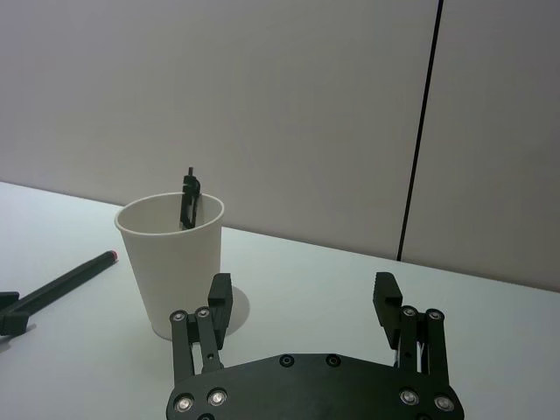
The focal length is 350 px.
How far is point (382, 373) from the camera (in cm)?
11.2
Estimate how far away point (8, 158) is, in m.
0.661
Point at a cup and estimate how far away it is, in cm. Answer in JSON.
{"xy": [173, 262], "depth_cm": 26.1}
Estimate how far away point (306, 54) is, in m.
0.385
